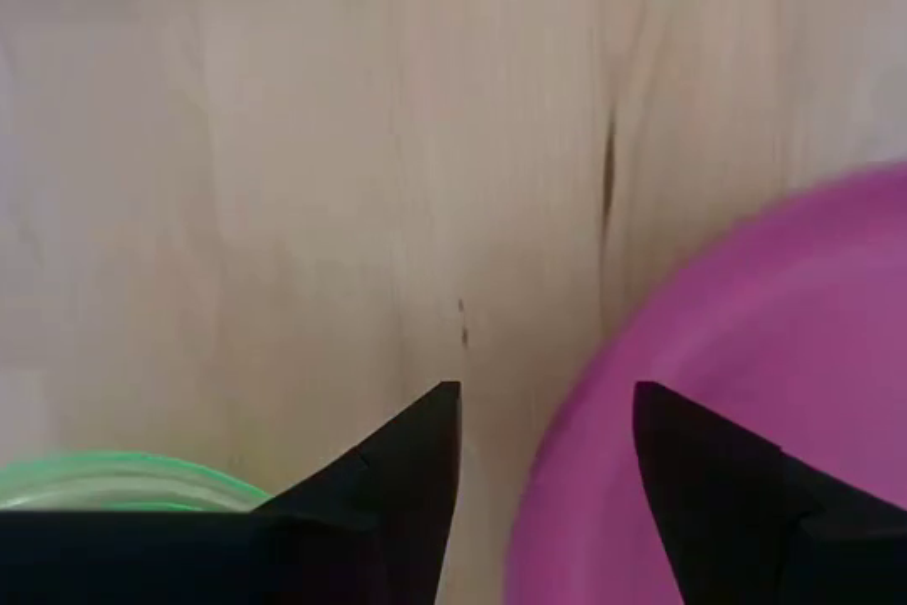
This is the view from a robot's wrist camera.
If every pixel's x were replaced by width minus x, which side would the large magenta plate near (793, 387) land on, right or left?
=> Left
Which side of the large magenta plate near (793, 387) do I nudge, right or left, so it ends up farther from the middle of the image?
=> Left
